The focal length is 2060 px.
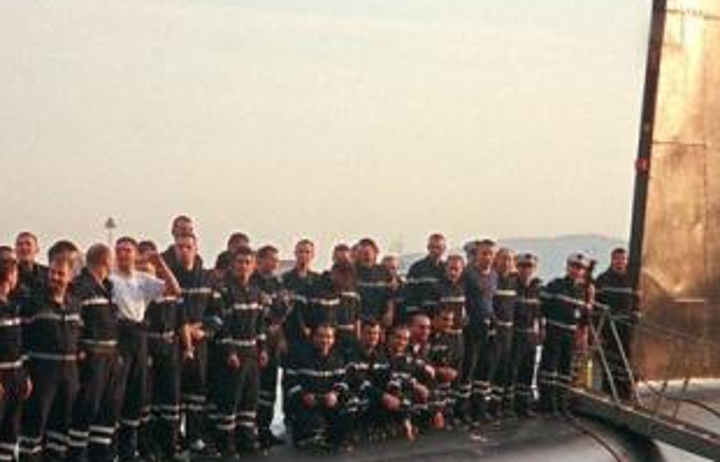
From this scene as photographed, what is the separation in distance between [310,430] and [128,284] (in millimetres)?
2671

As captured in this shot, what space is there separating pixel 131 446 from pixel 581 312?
222 inches

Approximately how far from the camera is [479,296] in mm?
17103

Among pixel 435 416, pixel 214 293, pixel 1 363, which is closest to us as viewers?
pixel 1 363

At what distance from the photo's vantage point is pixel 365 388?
50.1 ft

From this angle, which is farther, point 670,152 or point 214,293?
point 670,152

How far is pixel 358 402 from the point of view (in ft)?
49.8

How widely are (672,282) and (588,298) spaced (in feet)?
2.35

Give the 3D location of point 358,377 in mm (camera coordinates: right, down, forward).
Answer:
(-8, 1080, 15151)

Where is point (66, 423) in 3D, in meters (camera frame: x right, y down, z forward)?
(-1.74, 1.14, 12.16)

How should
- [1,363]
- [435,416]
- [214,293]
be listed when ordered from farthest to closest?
[435,416]
[214,293]
[1,363]

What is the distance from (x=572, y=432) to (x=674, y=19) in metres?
3.48

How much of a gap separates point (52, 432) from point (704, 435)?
627 cm

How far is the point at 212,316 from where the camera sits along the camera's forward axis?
1383 cm

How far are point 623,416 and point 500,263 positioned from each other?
1655 mm

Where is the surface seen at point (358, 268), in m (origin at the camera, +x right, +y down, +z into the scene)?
(-0.01, 0.30, 16.38)

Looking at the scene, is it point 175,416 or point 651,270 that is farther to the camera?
point 651,270

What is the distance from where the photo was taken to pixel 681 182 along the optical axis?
56.6 ft

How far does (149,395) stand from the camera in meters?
13.1

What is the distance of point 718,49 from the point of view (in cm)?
1743

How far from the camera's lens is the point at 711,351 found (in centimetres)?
1821

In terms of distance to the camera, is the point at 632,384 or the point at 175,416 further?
the point at 632,384

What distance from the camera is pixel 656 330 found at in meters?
17.6
